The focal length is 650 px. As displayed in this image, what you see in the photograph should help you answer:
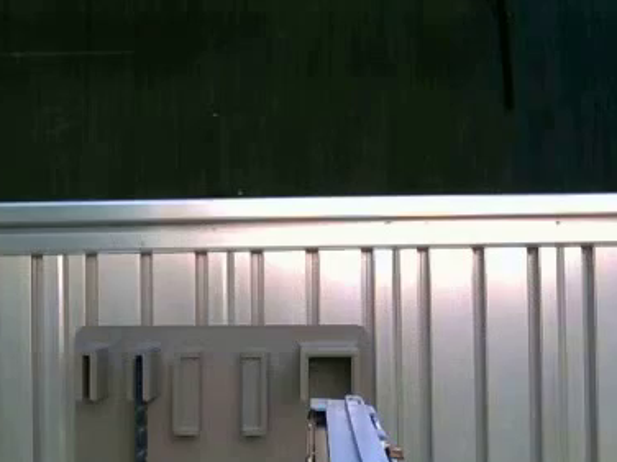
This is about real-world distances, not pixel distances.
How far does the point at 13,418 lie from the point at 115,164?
2.885 ft

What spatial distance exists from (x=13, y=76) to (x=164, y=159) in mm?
334

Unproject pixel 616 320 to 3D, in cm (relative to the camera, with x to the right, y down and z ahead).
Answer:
(20.7, 6.0, 42.9)

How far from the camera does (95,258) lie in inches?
17.08

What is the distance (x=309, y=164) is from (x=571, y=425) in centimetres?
87.7

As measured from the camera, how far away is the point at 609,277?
43.2 cm

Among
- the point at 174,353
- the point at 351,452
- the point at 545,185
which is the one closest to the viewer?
the point at 351,452

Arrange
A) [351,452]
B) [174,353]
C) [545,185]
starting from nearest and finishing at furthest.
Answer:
1. [351,452]
2. [174,353]
3. [545,185]

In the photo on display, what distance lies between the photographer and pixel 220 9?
1.278 metres

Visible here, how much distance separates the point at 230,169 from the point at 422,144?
366 mm

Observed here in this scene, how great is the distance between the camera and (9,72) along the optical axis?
4.163 ft

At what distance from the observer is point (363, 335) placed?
424 mm

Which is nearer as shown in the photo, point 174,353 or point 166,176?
point 174,353

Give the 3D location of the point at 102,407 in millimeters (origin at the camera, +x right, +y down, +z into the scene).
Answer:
(-134, 115, 417)

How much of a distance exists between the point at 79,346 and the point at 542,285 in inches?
12.04

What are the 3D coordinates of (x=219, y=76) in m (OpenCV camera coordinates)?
(-0.170, -0.293, 1.264)

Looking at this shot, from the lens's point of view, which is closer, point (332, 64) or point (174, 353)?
point (174, 353)

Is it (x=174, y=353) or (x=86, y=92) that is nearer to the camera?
(x=174, y=353)

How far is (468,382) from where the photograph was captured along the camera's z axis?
426 mm

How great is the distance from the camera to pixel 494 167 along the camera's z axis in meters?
1.240

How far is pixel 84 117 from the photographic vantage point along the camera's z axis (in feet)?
4.131

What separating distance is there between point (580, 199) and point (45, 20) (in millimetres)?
1151

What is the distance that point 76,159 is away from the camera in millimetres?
1251
